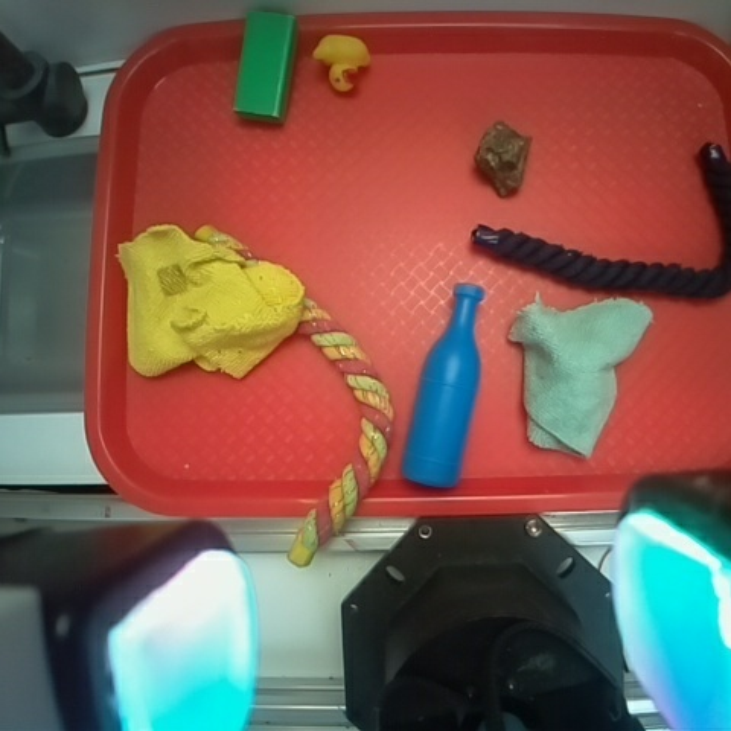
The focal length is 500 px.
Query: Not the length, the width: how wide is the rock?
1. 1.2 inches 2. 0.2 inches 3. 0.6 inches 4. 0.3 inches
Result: 1. 1.2 inches
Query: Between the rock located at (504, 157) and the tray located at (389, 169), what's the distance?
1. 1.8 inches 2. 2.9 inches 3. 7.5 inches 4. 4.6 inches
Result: 2. 2.9 inches
